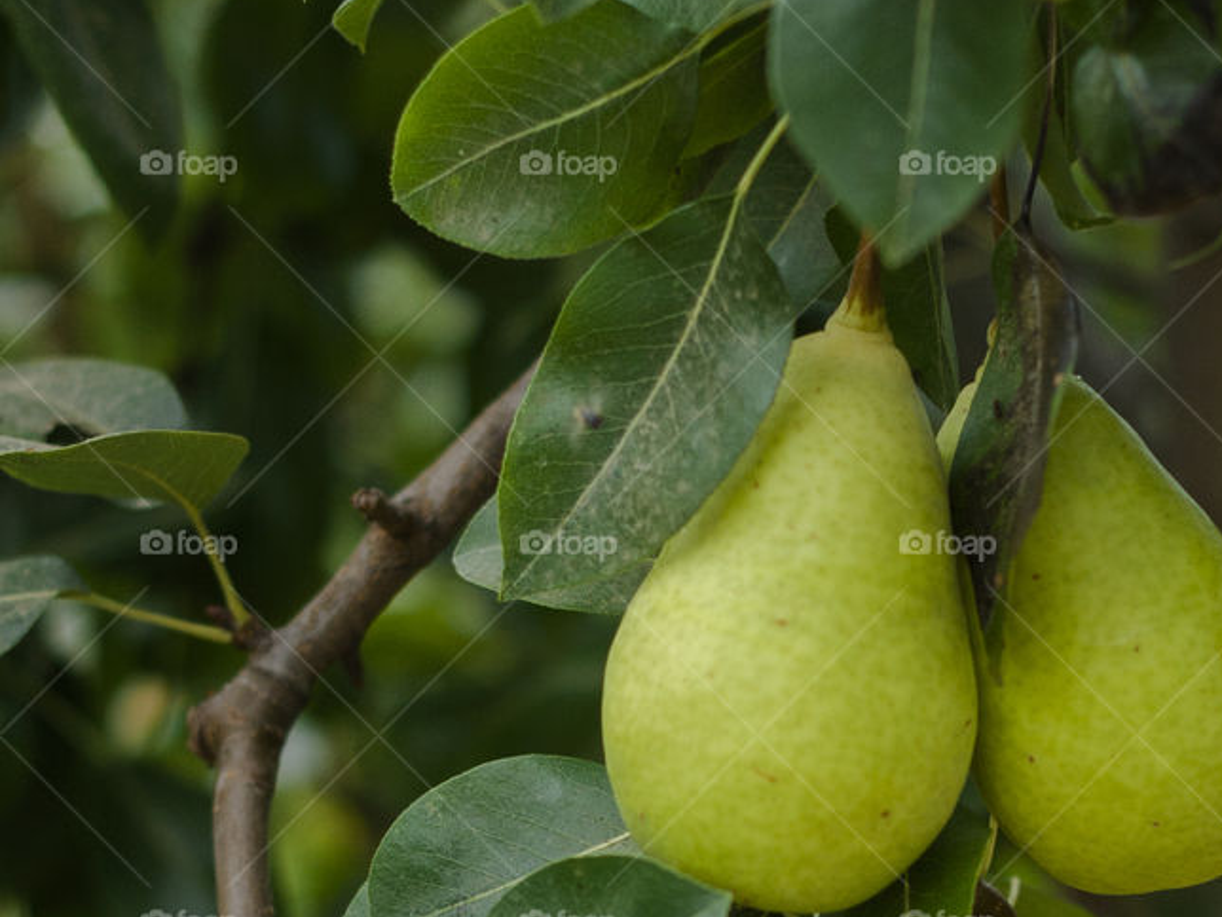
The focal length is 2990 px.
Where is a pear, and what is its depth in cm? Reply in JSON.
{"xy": [803, 648], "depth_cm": 49.1}
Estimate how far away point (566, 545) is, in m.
0.510
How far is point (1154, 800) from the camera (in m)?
0.517
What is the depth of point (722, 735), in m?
0.490
